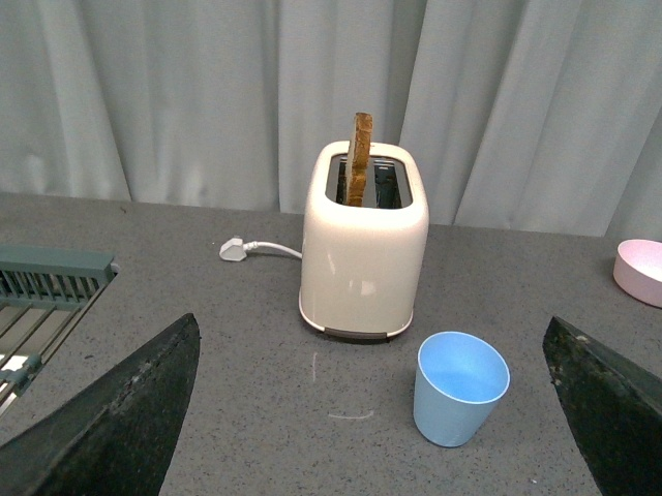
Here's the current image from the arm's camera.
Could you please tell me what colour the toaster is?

Cream

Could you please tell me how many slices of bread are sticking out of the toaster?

One

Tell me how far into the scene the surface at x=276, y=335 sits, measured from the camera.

Approximately 18.7 in.

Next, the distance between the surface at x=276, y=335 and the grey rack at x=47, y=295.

Approximately 14.4 in.

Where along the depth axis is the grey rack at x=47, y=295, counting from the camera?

Approximately 23.2 in.

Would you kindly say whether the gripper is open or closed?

Open

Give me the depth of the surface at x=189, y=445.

Approximately 14.2 in.

